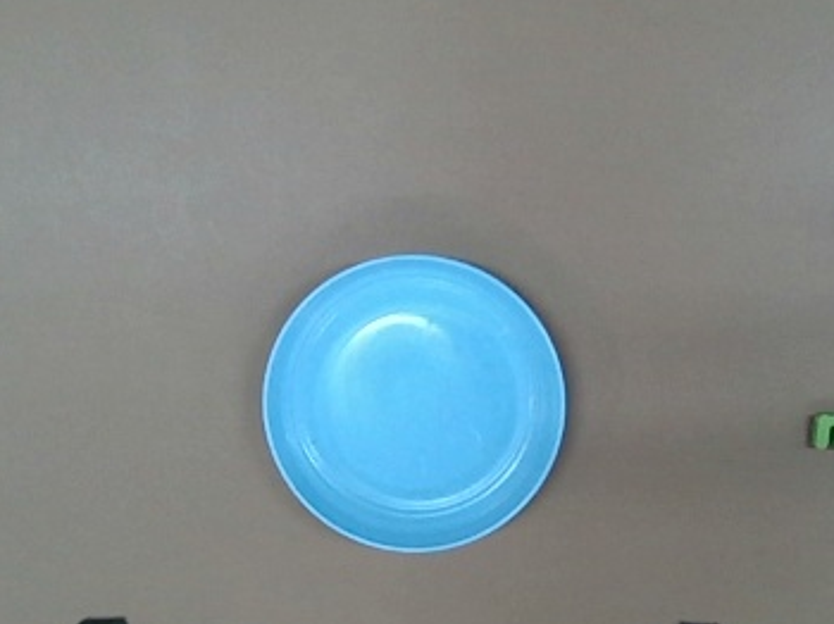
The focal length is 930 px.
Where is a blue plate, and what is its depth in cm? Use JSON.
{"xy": [418, 406], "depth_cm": 62.9}
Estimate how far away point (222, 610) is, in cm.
64.8
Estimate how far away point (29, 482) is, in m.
0.64
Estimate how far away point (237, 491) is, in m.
0.64
